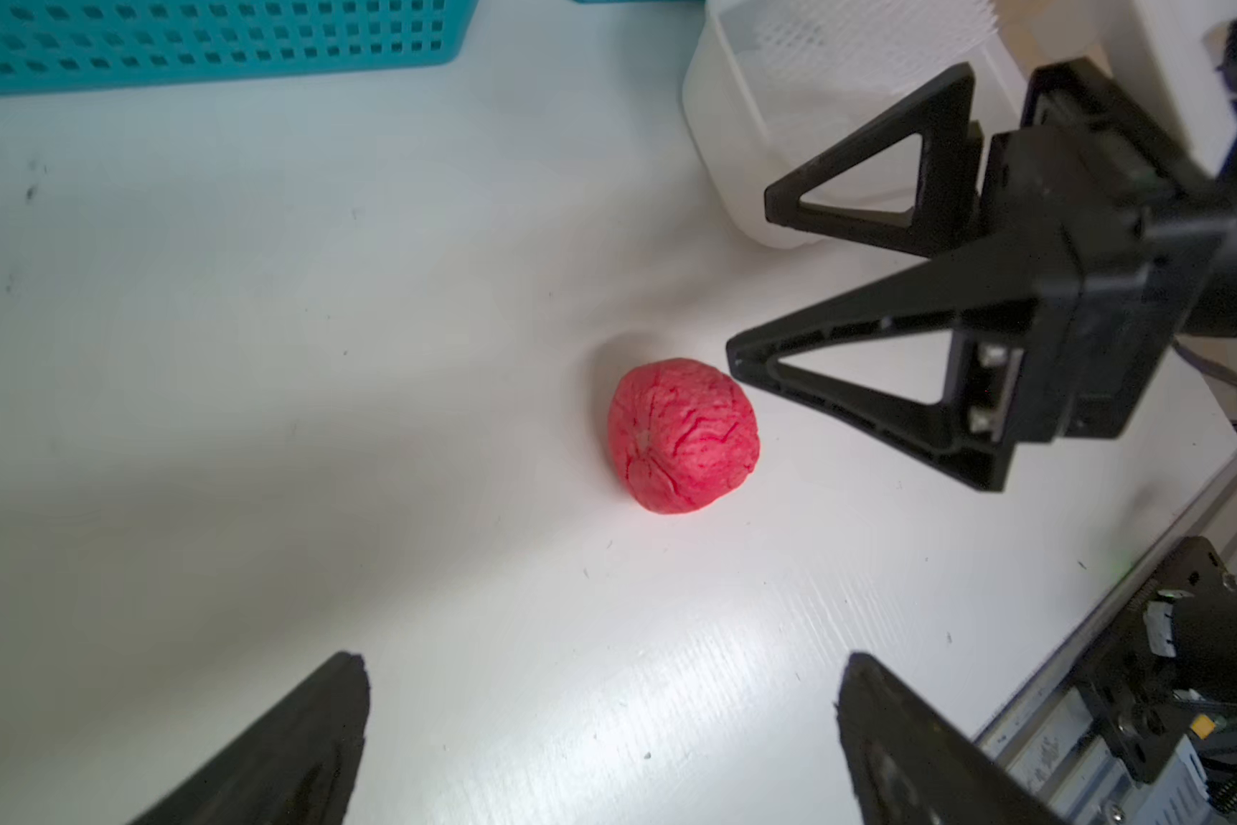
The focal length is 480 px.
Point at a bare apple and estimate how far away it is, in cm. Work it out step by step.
Location: (684, 435)
Edge pixels: (607, 453), (756, 416)
Size in the image = √((756 − 607)² + (453 − 416)²) = 154 px
Physical size ≈ 7.4 cm
Depth = focal length × physical size ÷ size in the image = 480 × 7.4 ÷ 154 = 23.1 cm
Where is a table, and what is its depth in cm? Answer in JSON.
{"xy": [290, 348], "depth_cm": 22.3}
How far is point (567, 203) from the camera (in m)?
0.289
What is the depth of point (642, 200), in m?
0.307
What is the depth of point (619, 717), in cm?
22.5
